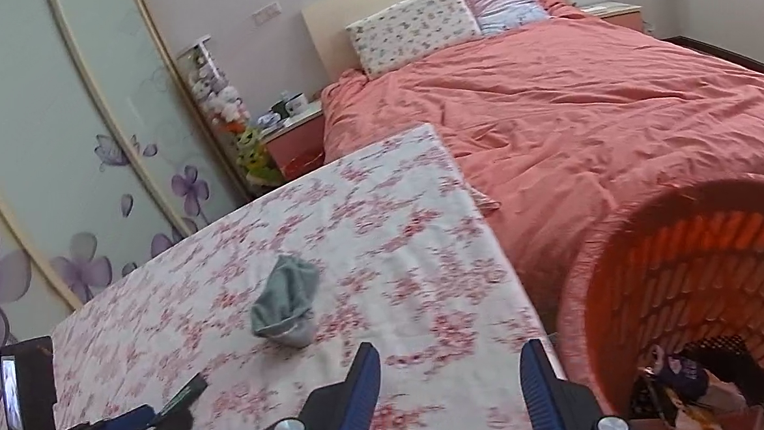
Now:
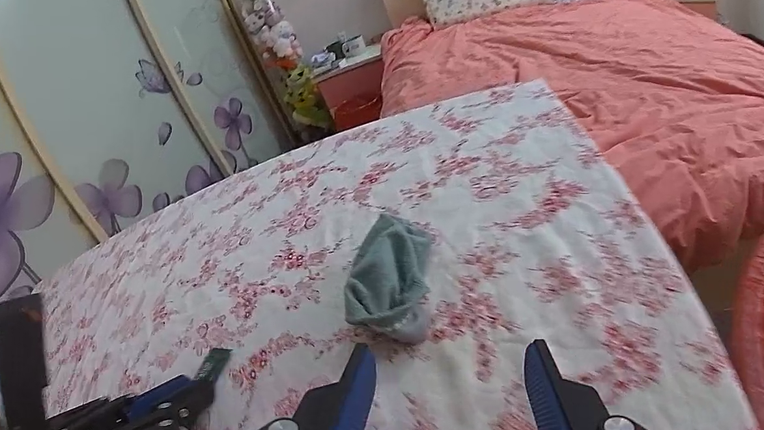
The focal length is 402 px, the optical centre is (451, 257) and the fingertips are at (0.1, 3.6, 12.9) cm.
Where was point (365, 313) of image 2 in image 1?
[262, 326]
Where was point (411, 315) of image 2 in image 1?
[297, 325]
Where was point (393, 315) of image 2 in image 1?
[281, 325]
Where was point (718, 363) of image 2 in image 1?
[528, 334]
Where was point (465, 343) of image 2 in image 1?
[335, 342]
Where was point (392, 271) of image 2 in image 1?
[283, 295]
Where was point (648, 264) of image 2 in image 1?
[478, 264]
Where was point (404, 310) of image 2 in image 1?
[289, 321]
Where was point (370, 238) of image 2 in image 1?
[271, 274]
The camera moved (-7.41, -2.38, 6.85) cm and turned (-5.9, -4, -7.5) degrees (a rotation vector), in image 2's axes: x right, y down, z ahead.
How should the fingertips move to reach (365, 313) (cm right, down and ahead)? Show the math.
Same point in image 1: (262, 326)
Lens distortion: too large to triangulate
Depth ≈ 20.6 cm
Right of the camera ≈ -4.5 cm
Down from the camera ≈ 3.0 cm
Offset = (right, down, depth) - fingertips = (-4.5, 3.0, 20.6) - (0.1, 3.6, 12.9) = (-4.6, -0.6, 7.7) cm
Is that point where the fingertips would close? no
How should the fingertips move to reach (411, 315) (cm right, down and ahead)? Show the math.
Same point in image 1: (297, 325)
Lens distortion: too large to triangulate
Depth ≈ 21.4 cm
Right of the camera = (x - centre x) * depth / focal length = (411 - 451) * 21.4 / 402 = -2.1 cm
Down from the camera = (y - centre y) * depth / focal length = (315 - 257) * 21.4 / 402 = 3.1 cm
Offset = (right, down, depth) - fingertips = (-2.1, 3.1, 21.4) - (0.1, 3.6, 12.9) = (-2.2, -0.5, 8.5) cm
Is that point where the fingertips would close? no
